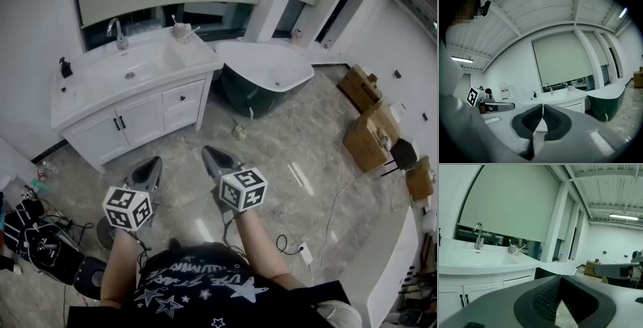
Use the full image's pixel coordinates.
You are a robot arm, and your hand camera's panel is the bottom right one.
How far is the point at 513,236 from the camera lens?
4.431 feet

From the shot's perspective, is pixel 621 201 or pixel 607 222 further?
pixel 607 222

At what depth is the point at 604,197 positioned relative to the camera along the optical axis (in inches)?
82.75

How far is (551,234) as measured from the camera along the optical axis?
1.884 metres

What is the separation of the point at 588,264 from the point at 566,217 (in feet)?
7.064

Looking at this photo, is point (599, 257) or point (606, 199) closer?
point (606, 199)

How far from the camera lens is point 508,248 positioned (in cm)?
109.0

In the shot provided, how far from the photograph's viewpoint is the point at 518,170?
3.385 ft

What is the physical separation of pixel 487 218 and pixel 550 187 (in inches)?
57.44

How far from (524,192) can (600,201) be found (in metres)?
3.010

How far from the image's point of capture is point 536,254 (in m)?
2.318

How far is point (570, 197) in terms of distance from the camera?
2398 millimetres

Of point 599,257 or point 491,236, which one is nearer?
point 491,236

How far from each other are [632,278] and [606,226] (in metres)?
5.053

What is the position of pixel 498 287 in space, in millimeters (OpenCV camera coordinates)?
(-344, 323, 636)

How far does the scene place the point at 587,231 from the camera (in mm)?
4252

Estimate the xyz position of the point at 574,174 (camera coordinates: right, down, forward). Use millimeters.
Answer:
(785, -1907, 1577)

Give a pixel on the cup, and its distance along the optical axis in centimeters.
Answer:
[512,249], 106.6 centimeters
